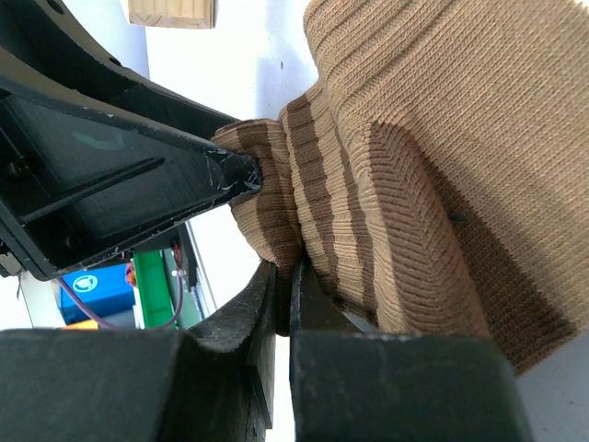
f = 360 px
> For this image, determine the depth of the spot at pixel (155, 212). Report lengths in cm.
13.4 cm
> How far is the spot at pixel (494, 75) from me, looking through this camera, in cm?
6.2 cm
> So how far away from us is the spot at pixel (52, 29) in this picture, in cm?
14.5 cm
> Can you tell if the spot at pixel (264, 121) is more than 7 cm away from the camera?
Yes
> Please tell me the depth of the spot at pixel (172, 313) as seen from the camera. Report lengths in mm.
784 mm
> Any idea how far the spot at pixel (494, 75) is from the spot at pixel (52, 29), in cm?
16.7 cm
